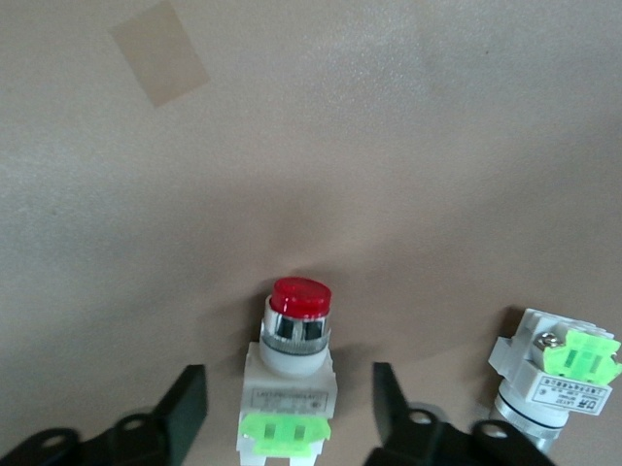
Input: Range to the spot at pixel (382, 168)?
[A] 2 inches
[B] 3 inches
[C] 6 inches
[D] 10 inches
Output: C
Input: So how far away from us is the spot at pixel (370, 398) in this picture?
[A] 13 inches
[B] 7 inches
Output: B
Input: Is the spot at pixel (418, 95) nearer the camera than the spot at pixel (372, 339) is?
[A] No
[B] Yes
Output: B
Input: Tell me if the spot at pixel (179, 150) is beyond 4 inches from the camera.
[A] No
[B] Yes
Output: B
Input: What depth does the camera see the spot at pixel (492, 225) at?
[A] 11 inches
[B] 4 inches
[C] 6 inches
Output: C
